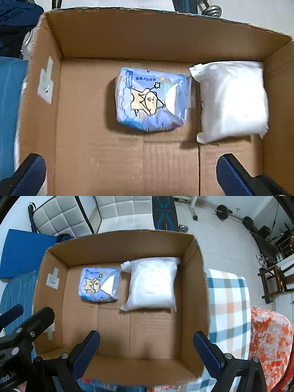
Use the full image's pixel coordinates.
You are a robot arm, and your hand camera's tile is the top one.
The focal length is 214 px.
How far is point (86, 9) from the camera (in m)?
0.198
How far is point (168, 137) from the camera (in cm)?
27.2
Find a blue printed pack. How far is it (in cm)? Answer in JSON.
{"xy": [151, 100], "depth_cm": 25.0}
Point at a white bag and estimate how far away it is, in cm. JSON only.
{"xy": [232, 101], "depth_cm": 23.7}
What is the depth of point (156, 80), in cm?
25.6
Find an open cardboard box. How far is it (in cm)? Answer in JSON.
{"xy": [45, 100], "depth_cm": 22.1}
